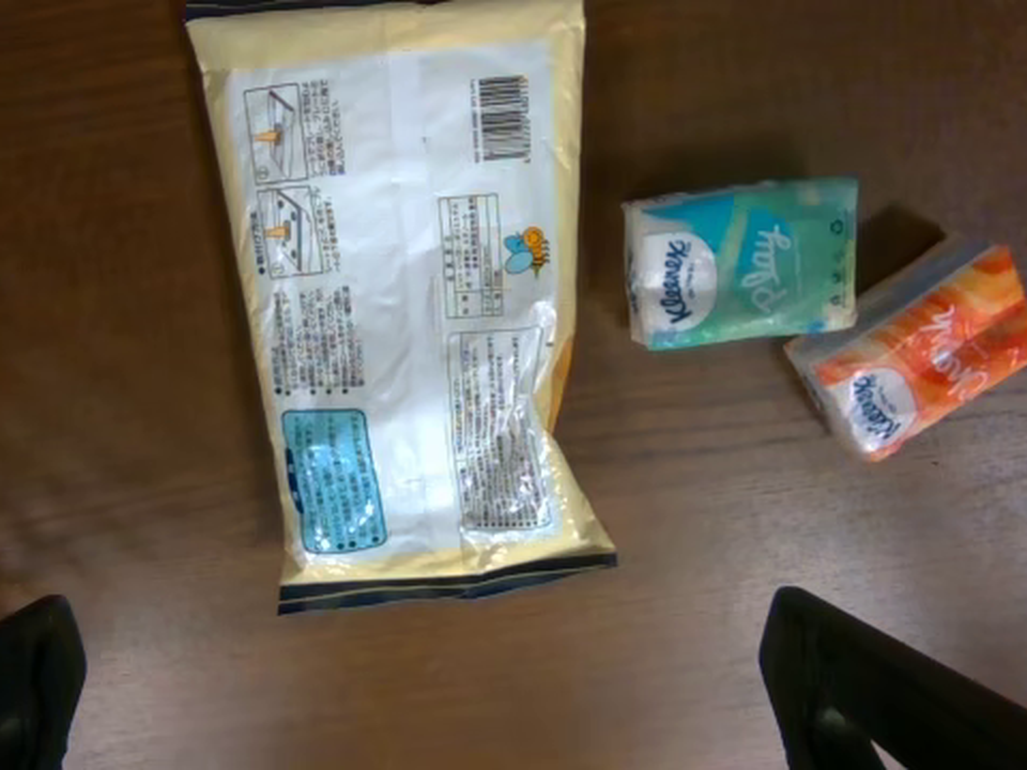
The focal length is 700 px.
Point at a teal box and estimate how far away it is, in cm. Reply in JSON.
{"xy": [741, 249], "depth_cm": 23.7}
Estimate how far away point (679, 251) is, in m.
0.237
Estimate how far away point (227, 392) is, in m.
0.284
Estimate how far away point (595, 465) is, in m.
0.291
